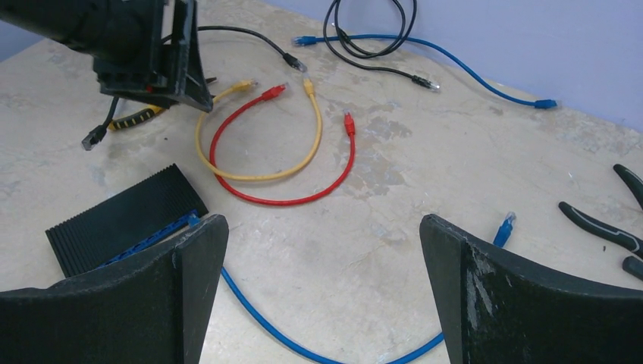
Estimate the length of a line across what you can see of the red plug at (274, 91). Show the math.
True span ≈ 4.2 cm
Edge pixels: (262, 98), (287, 85)
Apparent span = √((287 − 262)² + (98 − 85)²) = 28 px
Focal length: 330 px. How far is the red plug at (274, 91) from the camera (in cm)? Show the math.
Distance = focal length × true span / apparent span = 330 × 4.2 / 28 = 49.5 cm
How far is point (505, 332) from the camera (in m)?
0.080
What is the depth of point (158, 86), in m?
0.309
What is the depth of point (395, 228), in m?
0.379
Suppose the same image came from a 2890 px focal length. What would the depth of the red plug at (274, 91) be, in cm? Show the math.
Distance = focal length × true span / apparent span = 2890 × 4.2 / 28 = 433.5 cm
